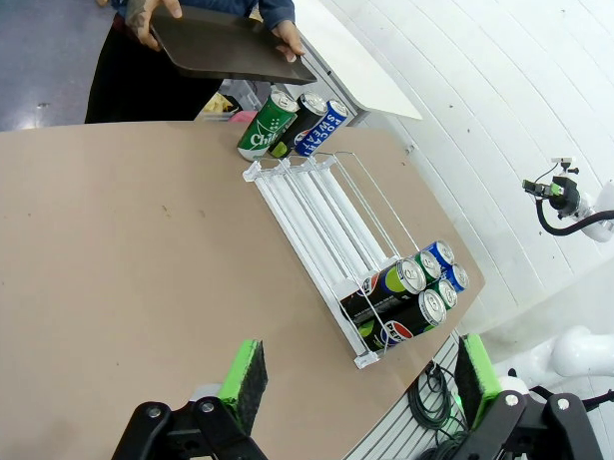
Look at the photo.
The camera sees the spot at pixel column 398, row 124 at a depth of 204cm.
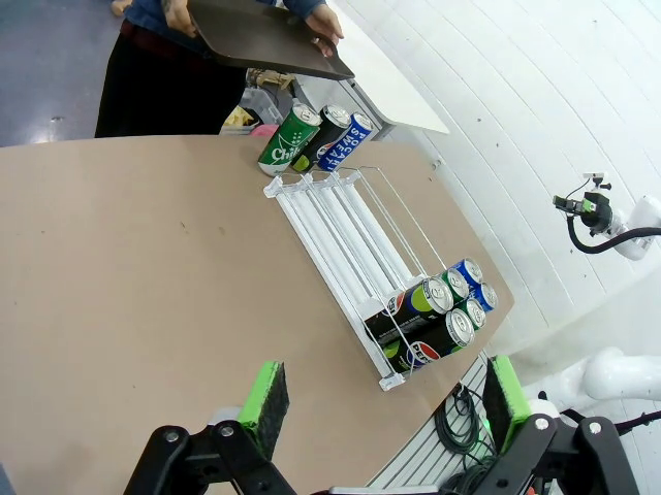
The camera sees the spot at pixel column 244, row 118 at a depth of 197cm.
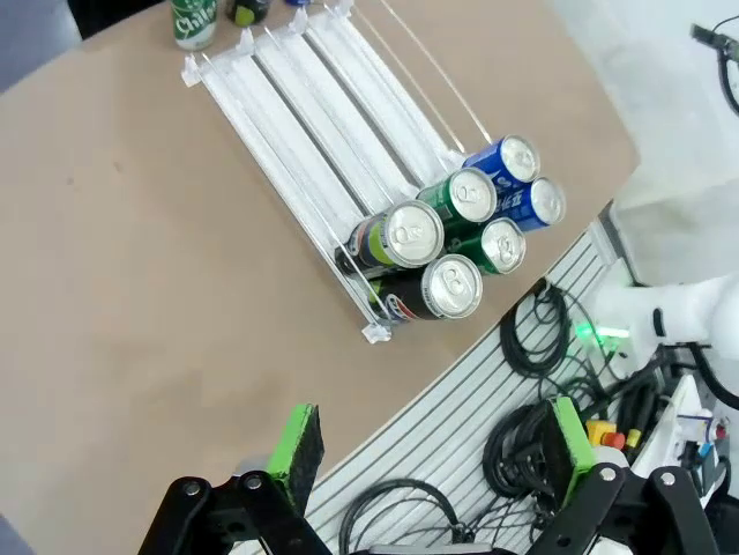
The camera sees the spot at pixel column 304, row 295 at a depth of 44cm.
